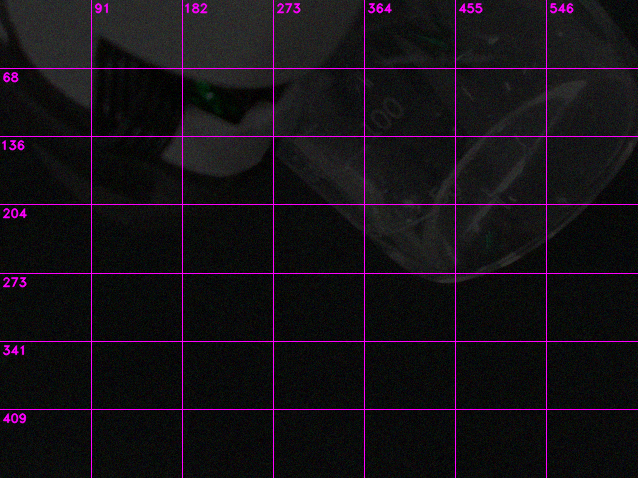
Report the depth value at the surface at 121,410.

0.233 m.

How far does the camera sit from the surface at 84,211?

0.262 m.

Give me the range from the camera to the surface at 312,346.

0.236 m.

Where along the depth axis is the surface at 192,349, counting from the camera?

0.239 m.

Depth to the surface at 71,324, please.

0.246 m.

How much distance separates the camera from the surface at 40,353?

0.243 m.

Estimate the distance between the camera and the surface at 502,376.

0.228 m.

